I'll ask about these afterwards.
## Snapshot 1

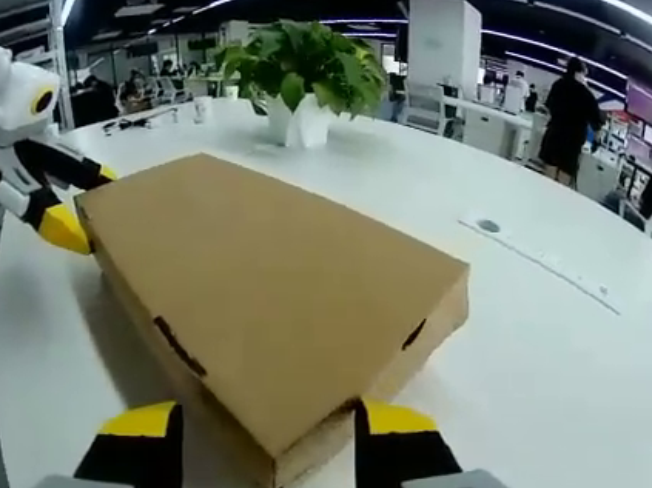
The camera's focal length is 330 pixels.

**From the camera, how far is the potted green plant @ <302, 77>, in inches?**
Maybe 22.9 inches.

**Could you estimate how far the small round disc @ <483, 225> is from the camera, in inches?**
I'd say 17.8 inches.

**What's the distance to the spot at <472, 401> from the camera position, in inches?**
About 7.9 inches from the camera.

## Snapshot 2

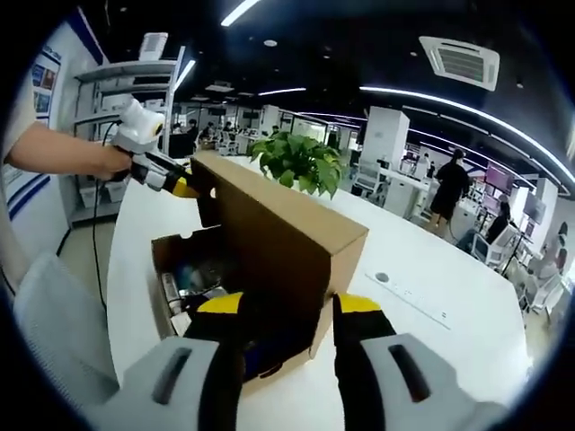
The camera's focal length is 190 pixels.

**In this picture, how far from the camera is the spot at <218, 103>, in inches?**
It's about 225.2 inches away.

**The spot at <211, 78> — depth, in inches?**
The spot at <211, 78> sits about 169.8 inches away.

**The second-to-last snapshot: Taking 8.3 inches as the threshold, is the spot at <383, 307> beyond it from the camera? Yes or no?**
no

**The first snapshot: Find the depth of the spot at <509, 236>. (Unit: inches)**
Roughly 17.1 inches.

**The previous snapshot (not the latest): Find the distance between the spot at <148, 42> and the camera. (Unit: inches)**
That's 198.4 inches.

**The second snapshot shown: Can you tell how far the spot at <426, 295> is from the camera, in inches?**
The camera is 14.4 inches from the spot at <426, 295>.

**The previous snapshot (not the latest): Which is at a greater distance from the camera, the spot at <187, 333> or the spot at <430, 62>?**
I think the spot at <430, 62>.

